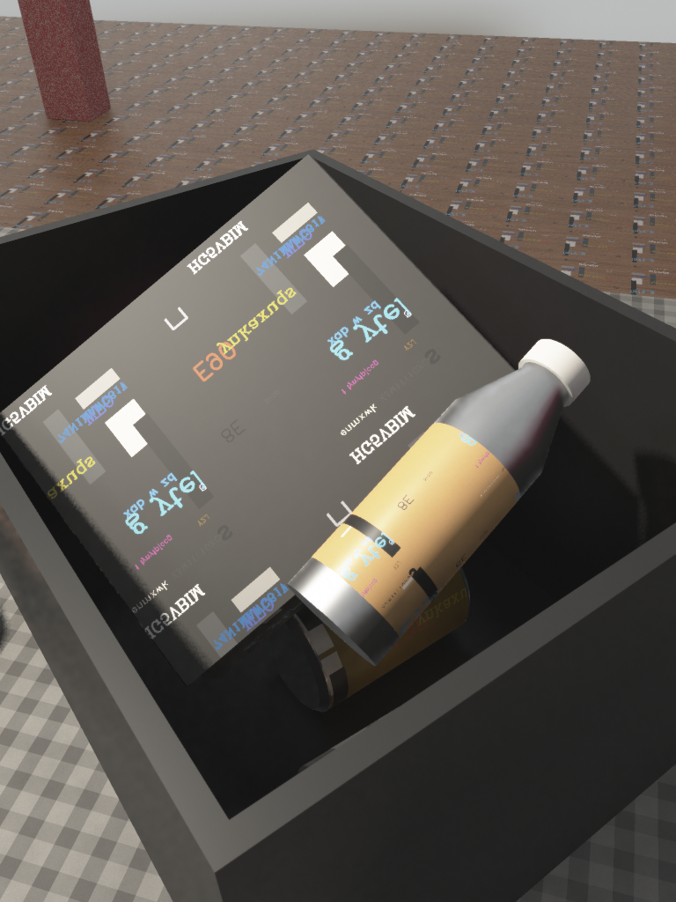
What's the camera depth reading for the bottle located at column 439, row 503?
0.334 metres
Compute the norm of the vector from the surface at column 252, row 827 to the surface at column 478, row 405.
0.197 metres
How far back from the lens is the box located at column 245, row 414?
0.410 metres
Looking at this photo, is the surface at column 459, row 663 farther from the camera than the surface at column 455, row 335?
Yep
